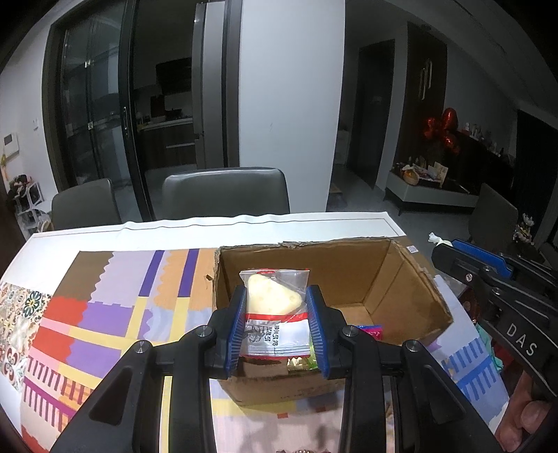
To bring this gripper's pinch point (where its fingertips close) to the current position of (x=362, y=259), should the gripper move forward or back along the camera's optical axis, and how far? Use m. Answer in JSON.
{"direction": "forward", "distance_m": 0.145}

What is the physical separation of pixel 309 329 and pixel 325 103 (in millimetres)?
1290

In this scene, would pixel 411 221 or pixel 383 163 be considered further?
pixel 383 163

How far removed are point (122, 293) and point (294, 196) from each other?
1.22 meters

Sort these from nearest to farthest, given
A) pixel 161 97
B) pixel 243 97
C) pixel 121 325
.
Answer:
pixel 121 325 < pixel 243 97 < pixel 161 97

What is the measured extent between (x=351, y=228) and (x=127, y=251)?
58.8 centimetres

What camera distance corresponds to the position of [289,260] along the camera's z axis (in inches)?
10.04

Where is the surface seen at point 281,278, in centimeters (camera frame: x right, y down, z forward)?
(0.3, 2.4, 12.5)

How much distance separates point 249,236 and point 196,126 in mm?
1173

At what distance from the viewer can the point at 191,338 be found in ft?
0.23

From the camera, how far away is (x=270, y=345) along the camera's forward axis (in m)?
0.10

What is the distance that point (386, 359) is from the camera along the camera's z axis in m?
0.06

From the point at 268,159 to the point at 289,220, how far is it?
31.16 inches

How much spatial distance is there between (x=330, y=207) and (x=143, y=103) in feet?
10.98

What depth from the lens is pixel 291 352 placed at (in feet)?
0.31

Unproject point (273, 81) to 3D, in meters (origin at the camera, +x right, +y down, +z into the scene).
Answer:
(-0.013, -0.853, 0.948)

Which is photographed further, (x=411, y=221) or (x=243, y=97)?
(x=411, y=221)

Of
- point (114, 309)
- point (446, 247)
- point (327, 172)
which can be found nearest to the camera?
point (446, 247)

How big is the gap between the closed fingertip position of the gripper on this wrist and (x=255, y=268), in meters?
0.13

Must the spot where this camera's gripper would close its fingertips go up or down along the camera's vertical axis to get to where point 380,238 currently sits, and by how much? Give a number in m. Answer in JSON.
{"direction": "up", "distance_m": 0.033}

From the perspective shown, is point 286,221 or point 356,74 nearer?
point 286,221

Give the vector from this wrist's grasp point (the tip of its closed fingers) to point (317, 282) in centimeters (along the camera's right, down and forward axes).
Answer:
(5.8, 2.9, 15.9)

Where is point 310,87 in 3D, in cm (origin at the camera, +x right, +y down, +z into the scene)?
(19.2, -84.5, 99.0)

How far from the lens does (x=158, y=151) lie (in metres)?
2.76

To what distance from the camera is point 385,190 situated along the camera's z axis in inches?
91.69

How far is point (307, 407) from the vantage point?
21.3 centimetres

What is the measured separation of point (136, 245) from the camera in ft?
1.51
